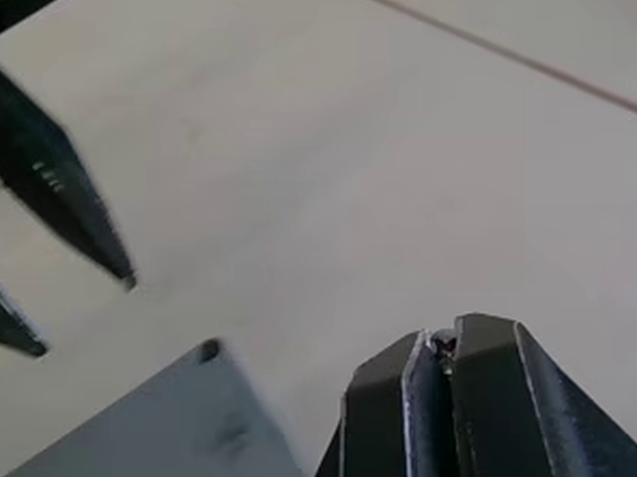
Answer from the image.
**Question:** Estimate depth: pixel (375,329). Answer in centimeters.
**Answer:** 24.8 centimetres

**Question:** Camera distance of pixel (554,119)? Answer in centimeters.
**Answer:** 30.6 centimetres

**Question:** how far between pixel (554,119) and pixel (601,125)
Answer in centimeters.
**Answer:** 1.9 centimetres

**Question:** what is distance between pixel (448,33) and pixel (375,329)
Answer in centimeters.
**Answer:** 18.3 centimetres

**Question:** How far is pixel (601,125) from me, looking through this camera? Answer in centimeters.
**Answer:** 29.4 centimetres

**Question:** How far into the scene is pixel (448,33), counting from the camera? Answer in centimeters.
**Answer:** 38.2 centimetres

**Question:** Let me know the depth of pixel (261,456). Answer in centimeters.
**Answer:** 17.1 centimetres

**Question:** How far into the scene is pixel (554,383), counting from the camera? Answer in centimeters.
**Answer:** 7.3 centimetres

